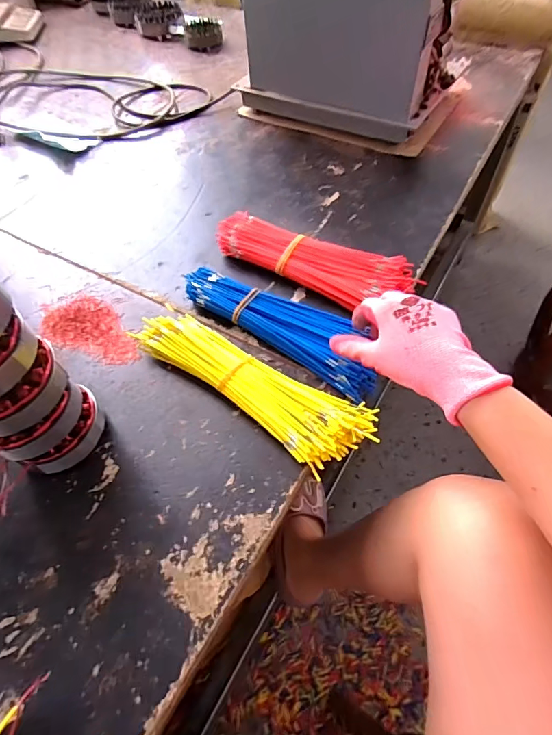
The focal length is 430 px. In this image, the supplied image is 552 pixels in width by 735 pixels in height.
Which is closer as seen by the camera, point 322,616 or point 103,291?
point 103,291

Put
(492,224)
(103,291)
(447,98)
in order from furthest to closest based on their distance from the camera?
(492,224), (447,98), (103,291)

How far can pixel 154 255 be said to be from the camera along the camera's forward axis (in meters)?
0.579

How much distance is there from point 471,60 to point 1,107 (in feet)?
3.135

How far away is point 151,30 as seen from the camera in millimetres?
1005

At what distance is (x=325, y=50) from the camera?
2.426 ft

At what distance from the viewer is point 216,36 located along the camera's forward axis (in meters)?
0.957

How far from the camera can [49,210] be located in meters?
0.650

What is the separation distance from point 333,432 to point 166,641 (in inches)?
8.48

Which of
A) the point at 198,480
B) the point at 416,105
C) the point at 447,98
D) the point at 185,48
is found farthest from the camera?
the point at 185,48

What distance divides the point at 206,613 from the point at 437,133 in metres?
0.773

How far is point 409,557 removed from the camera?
0.402m

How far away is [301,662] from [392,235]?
0.752 meters

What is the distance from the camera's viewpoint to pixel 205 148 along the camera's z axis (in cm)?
73.5

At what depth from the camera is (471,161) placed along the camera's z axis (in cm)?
66.2

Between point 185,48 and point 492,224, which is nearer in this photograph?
point 185,48

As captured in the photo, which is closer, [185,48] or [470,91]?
[470,91]

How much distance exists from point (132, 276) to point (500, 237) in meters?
1.326

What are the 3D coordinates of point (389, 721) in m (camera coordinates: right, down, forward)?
(0.193, 0.602, 0.722)

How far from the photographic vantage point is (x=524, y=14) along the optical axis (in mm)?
868

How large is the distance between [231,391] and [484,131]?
638 millimetres

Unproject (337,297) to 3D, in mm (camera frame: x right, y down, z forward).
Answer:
(72, -83, 501)

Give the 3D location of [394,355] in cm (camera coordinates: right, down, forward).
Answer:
(10.1, -1.0, 36.2)
